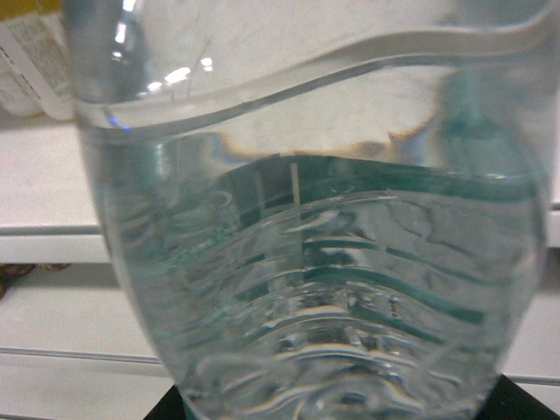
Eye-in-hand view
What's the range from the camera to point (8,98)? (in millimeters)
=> around 393 mm
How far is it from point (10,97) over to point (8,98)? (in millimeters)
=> around 10 mm
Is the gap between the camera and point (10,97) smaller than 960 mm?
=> yes
